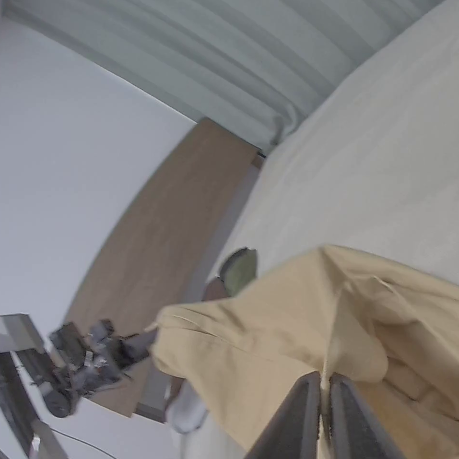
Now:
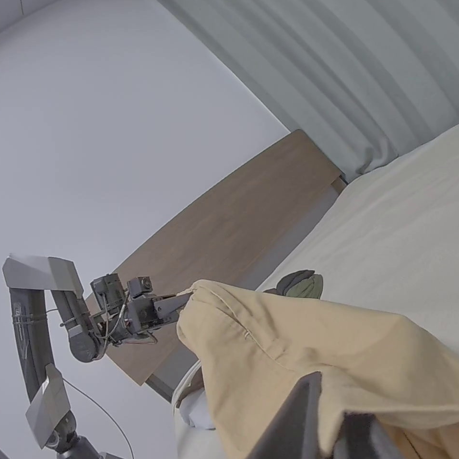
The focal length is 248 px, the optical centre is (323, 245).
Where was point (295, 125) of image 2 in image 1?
[200, 115]
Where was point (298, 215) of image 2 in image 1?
[226, 202]
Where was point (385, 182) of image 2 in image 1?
[297, 144]
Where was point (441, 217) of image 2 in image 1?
[343, 156]
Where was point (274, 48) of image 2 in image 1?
[159, 44]
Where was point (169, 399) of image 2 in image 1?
[161, 420]
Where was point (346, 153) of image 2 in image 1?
[256, 128]
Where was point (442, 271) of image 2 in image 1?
[349, 203]
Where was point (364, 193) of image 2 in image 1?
[281, 160]
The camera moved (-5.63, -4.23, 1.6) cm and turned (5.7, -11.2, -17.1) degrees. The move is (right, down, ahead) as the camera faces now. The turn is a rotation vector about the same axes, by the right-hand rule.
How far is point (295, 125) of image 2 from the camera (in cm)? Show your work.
Same point in image 1: (200, 115)
Lens distortion: too large to triangulate
Depth by eye ≈ 143.0 cm
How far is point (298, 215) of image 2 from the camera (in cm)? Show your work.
Same point in image 1: (226, 202)
Lens distortion: small
With the camera's turn undone = (226, 202) rotated by (-5.7, 11.2, 17.1) degrees = (291, 210)
Shift in x = 291 - 298 = -7 px, too small to triangulate
Depth by eye ≈ 131.9 cm
